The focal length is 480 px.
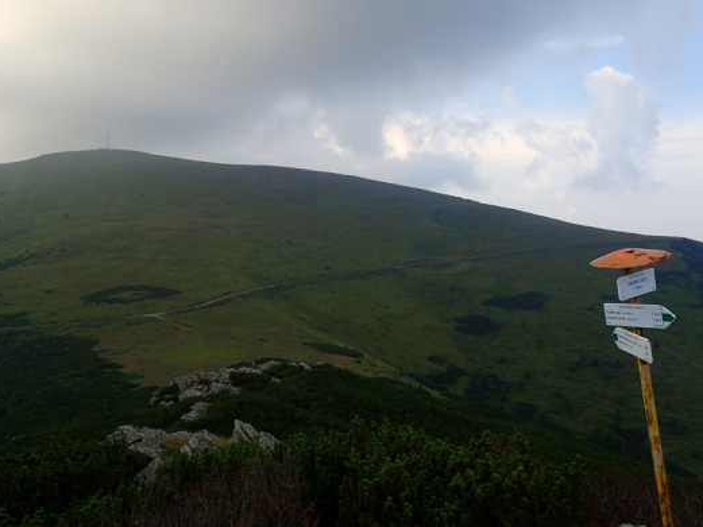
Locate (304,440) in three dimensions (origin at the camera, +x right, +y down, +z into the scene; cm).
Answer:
(-98, 365, 985)

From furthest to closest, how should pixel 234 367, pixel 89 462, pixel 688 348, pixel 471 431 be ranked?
pixel 688 348, pixel 234 367, pixel 471 431, pixel 89 462

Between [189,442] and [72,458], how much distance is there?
575 cm

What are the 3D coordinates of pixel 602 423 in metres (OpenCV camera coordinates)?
(28.19, 18.11, 54.84)

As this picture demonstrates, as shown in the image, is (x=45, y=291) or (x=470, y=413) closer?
(x=470, y=413)

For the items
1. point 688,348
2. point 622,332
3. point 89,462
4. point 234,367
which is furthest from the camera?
point 688,348

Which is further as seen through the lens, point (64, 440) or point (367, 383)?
point (367, 383)

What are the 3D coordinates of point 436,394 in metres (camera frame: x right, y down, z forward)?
(9.21, 14.29, 52.55)

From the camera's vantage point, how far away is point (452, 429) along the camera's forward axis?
26.6 meters

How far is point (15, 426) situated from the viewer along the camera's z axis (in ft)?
115

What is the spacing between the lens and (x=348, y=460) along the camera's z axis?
9414mm

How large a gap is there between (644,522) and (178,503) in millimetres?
9071

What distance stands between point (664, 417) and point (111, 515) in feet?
214

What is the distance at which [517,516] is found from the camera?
289 inches

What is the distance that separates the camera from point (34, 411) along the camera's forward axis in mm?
37857

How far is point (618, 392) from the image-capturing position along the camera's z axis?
64.4 metres

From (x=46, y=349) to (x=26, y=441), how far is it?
39.3 metres

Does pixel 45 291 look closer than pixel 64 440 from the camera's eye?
No

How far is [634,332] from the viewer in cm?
778

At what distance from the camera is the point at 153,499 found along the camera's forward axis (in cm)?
782

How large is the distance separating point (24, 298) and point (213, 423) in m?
72.3

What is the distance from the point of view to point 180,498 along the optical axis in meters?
8.05

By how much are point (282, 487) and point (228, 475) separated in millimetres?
1226
